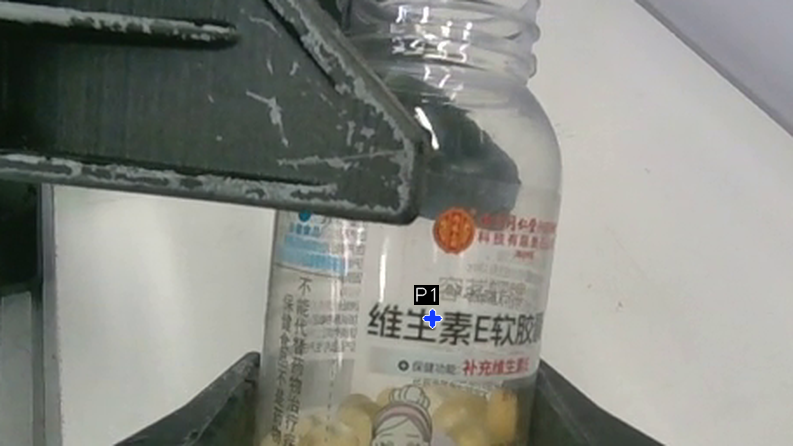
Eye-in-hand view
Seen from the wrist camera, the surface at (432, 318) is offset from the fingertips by 7 mm to the right.
